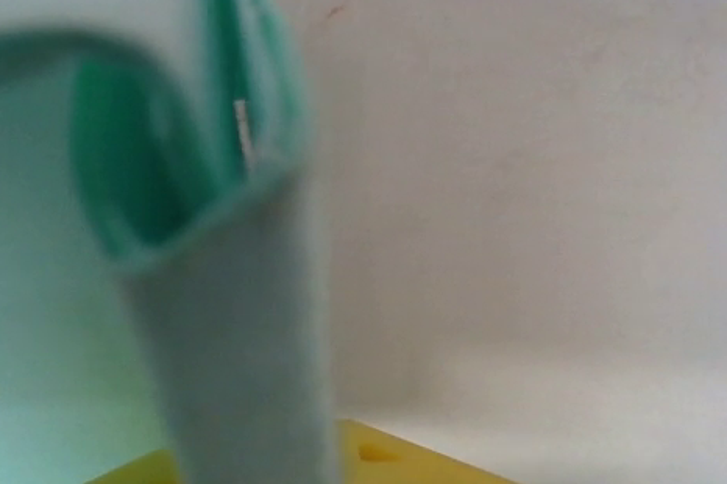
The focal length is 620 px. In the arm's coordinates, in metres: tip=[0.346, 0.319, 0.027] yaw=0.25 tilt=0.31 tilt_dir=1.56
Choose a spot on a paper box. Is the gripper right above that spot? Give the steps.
Paper box: at (253, 369)
Where the gripper would land: (308, 419)
Error right in the picture ≈ -0.008 m
Error up in the picture ≈ 0.011 m
Picture right, in the arm's axes = (cos(yaw), sin(yaw)) = (cos(0.25), sin(0.25)) = (0.969, 0.247)
Picture up, in the arm's axes = (-sin(yaw), cos(yaw)) = (-0.247, 0.969)
Move = error right * picture right + error up * picture up = -0.008 * (0.969, 0.247) + 0.011 * (-0.247, 0.969) = (-0.010, 0.009) m
New position = tip + move = (0.346, 0.319) + (-0.010, 0.009) = (0.336, 0.328) m
Distance to move = sqrt((-0.010)^2 + 0.009^2) = 0.013 m
Lined up (within 0.02 m)? 0.013 < 0.02, so yes
